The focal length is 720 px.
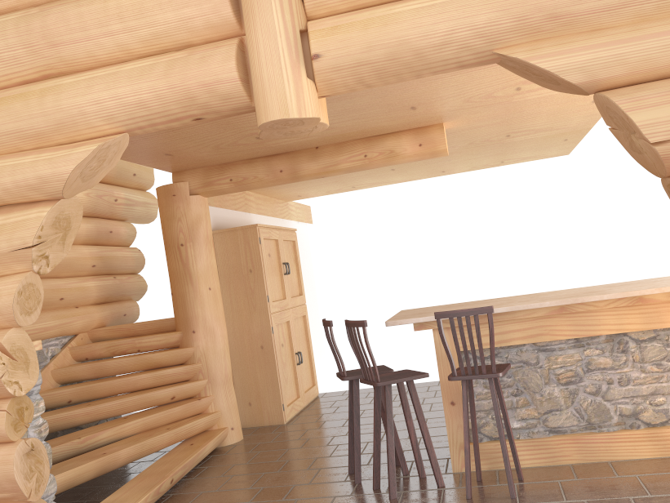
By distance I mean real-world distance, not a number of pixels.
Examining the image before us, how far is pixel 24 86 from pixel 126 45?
76 cm

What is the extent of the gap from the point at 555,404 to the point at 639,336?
2.63 feet

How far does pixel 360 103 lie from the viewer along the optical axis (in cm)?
598

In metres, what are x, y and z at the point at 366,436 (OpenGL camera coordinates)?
(0.32, -1.88, -7.32)

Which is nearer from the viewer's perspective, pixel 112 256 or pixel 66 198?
pixel 66 198

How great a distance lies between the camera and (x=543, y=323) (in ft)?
18.2

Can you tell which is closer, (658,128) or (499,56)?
(658,128)

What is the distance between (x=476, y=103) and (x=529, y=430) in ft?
9.62

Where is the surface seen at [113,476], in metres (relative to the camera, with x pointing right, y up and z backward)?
(-2.20, -2.23, -7.06)

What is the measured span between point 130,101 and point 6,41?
95 cm

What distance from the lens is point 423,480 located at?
5576 millimetres

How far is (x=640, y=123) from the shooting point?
149 inches

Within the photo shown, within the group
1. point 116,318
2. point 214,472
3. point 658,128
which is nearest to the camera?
point 658,128

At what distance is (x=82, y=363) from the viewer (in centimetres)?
758

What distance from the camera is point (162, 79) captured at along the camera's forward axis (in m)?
4.37

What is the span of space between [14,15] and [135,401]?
3927 millimetres

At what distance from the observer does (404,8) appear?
4123 mm

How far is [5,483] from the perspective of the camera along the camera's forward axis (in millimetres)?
4552

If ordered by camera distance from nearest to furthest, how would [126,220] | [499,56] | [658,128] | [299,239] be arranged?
1. [658,128]
2. [499,56]
3. [126,220]
4. [299,239]

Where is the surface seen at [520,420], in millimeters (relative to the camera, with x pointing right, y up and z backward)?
(1448, -1320, -5663)

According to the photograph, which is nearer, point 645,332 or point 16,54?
point 16,54

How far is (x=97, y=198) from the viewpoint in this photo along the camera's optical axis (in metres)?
8.41

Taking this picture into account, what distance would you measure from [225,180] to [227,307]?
5.54 feet
